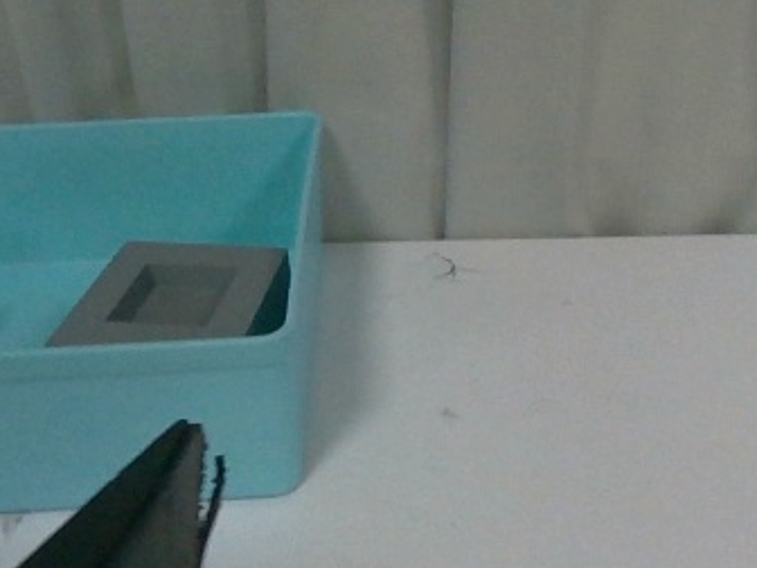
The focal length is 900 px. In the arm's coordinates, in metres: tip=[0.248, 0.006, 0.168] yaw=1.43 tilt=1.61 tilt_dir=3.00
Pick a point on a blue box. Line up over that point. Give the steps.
Blue box: at (7, 422)
Where the gripper would land: below the picture
Gap right in the picture ≈ -0.200 m
Gap up in the picture ≈ 0.226 m
Picture right, in the arm's axes = (cos(yaw), sin(yaw)) = (cos(1.43), sin(1.43)) = (0.140, 0.990)
Picture up, in the arm's axes = (-sin(yaw), cos(yaw)) = (-0.990, 0.140)
Move = gap right × picture right + gap up × picture up = -0.200 × (0.140, 0.990) + 0.226 × (-0.990, 0.140) = (-0.252, -0.166) m
Goal = tip + move = (0.248, 0.006) + (-0.252, -0.166) = (-0.004, -0.160) m
Distance to move = √((-0.252)² + (-0.166)²) = 0.302 m
Lined up before the move (within 0.02 m)? 0.302 ≥ 0.02, so no
